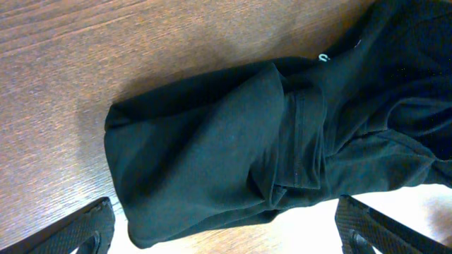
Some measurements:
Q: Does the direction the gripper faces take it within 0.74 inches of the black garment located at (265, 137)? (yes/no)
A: no
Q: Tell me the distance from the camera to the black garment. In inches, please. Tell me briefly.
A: The camera is 7.4 inches from the black garment.
